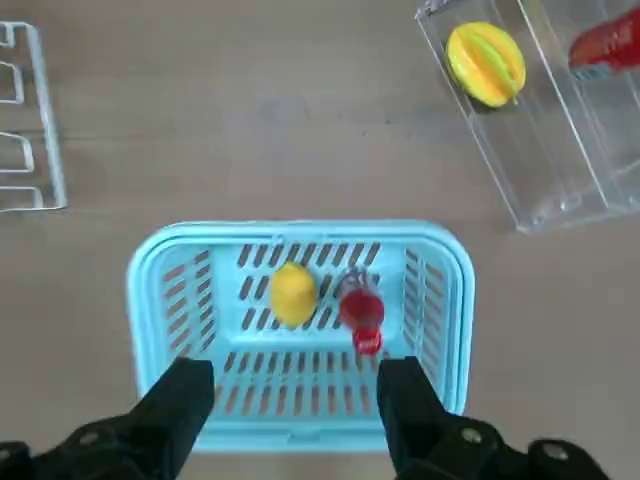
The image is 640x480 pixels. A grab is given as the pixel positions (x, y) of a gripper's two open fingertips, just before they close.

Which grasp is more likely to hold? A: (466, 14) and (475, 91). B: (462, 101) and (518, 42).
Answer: B

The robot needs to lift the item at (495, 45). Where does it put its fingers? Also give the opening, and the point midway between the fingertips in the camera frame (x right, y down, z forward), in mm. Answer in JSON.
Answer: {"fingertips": [[458, 97], [507, 31]], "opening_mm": 90, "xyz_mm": [187, -210, 449]}

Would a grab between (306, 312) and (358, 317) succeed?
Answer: No

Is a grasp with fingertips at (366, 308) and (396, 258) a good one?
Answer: No

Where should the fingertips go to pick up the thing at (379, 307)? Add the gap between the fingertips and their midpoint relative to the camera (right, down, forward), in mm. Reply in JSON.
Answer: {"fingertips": [[331, 319], [399, 342]], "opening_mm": 73, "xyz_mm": [42, 87, 387]}

